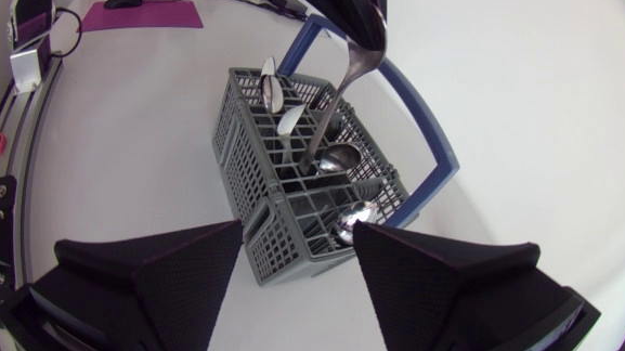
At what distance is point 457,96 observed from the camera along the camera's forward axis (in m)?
0.60

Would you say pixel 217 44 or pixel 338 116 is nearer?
pixel 338 116

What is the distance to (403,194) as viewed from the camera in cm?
25.5

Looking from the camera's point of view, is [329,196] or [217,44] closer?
[329,196]

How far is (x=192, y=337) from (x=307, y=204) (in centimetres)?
13.1

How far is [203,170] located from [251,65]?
0.31m

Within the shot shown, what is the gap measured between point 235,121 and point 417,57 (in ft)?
2.21

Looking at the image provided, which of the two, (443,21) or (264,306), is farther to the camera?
(443,21)

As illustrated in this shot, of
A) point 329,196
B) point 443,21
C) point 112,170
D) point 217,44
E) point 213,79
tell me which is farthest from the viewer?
point 443,21

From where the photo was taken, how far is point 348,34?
101 mm

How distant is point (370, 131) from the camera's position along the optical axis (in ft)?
1.81

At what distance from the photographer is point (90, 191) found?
0.19 m

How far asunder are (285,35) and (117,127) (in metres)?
0.62

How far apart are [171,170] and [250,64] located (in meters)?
0.33

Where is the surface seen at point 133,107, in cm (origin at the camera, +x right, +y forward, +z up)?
(-26.3, 28.3, 9.7)

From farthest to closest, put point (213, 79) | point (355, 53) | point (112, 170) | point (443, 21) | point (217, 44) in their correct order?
1. point (443, 21)
2. point (217, 44)
3. point (213, 79)
4. point (112, 170)
5. point (355, 53)

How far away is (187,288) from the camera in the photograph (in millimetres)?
64

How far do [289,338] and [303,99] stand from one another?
0.995 feet

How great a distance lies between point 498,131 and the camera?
1.731 ft

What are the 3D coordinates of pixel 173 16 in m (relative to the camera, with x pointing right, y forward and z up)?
(-0.369, 0.481, 0.422)

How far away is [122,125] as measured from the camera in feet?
0.85

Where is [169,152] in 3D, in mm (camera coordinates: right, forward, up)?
(-184, 278, 28)

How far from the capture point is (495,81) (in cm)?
50.1
